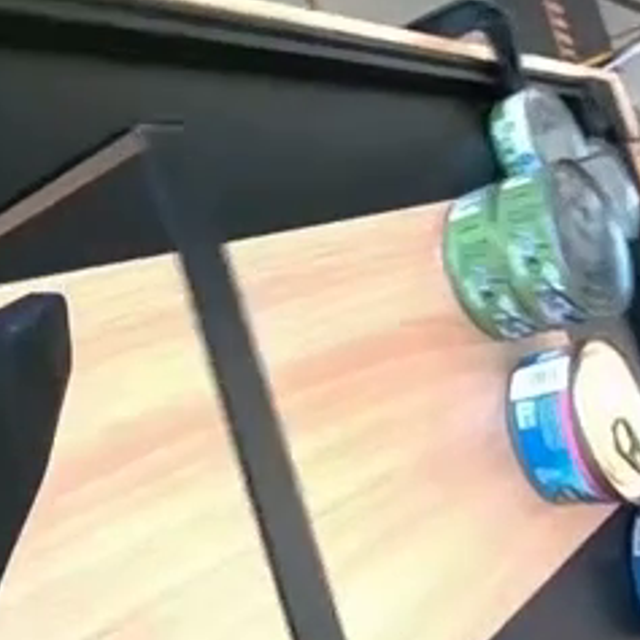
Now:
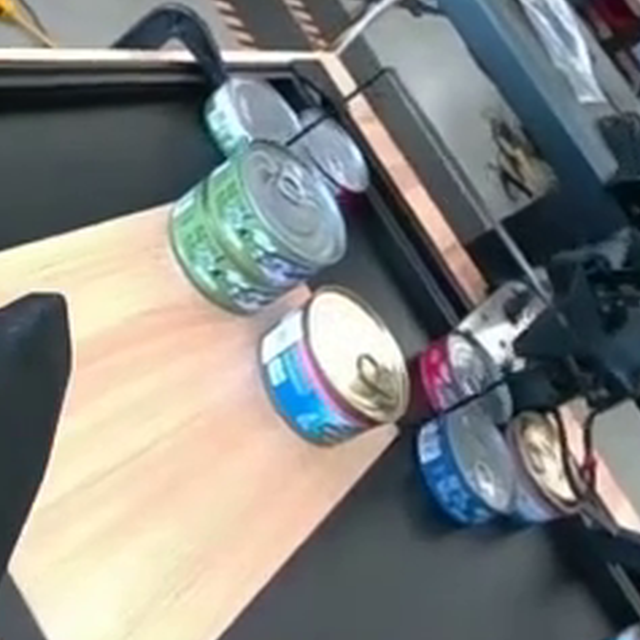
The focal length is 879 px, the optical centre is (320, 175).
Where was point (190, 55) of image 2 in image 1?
[490, 53]
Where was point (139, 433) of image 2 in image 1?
[389, 464]
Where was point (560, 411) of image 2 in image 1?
out of view
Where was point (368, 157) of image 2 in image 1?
out of view
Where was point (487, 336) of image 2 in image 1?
out of view
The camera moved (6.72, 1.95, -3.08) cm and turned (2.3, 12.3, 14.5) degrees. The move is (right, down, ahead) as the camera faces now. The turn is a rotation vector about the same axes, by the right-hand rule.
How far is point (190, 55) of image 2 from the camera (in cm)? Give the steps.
Match in image 1: (490, 53)
Lens distortion: small
Without the rotation = (490, 53) rotated by (-2.3, -12.3, -14.5) degrees = (270, 76)
Disparity in x = 270 - 190 = 80 px
Pixels from centre = 270 - 320 = -50 px
Depth = (focal length × move right - pixels from centre × move ahead) / disparity = (879 × 6.72 - (-50) × (-3.08)) / 80 = (5906.88 - 154) / 80 = 5752.88 / 80 = 71.9 cm
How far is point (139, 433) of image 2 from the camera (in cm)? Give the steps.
Match in image 1: (389, 464)
Lens distortion: small
Without the rotation = (389, 464) rotated by (-2.3, -12.3, -14.5) degrees = (277, 500)
Disparity in x = 277 - 139 = 138 px
Pixels from centre = 277 - 320 = -43 px
Depth = (focal length × move right - pixels from centre × move ahead) / disparity = (879 × 6.72 - (-43) × (-3.08)) / 138 = (5906.88 - 132.44) / 138 = 5774.44 / 138 = 41.8 cm
